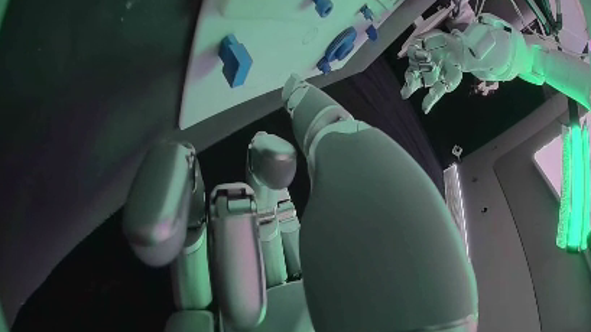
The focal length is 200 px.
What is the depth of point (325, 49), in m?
0.286
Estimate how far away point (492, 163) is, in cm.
209.7
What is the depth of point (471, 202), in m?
2.024
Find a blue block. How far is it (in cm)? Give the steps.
Position in the image: (234, 59)
Edges: (224, 40), (244, 81)
Size in the image = √((244 - 224)² + (81 - 40)²) = 46 px
Real size ≈ 2.9 cm
Depth = focal length · real size / size in the image = 200 · 2.9 / 46 = 12.6 cm
